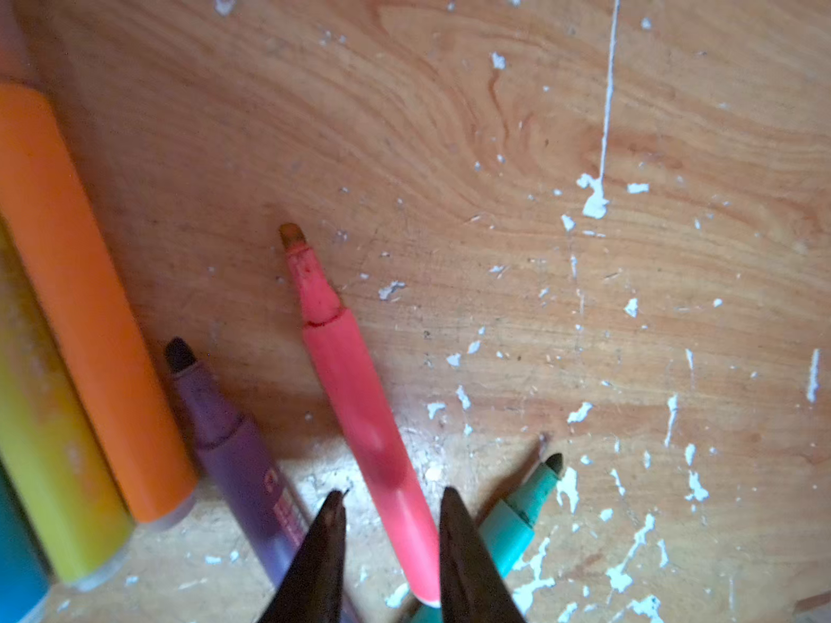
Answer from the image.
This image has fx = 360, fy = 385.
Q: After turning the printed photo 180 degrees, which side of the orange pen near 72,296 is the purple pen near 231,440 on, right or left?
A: Left.
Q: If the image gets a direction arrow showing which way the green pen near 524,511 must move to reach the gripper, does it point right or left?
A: Left.
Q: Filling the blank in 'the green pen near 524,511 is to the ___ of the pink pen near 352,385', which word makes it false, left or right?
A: Left.
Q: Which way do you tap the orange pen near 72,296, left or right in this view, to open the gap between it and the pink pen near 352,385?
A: Left.
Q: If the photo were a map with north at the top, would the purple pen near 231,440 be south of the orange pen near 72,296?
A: Yes.
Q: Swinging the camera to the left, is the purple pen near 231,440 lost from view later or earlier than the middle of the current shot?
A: Later.
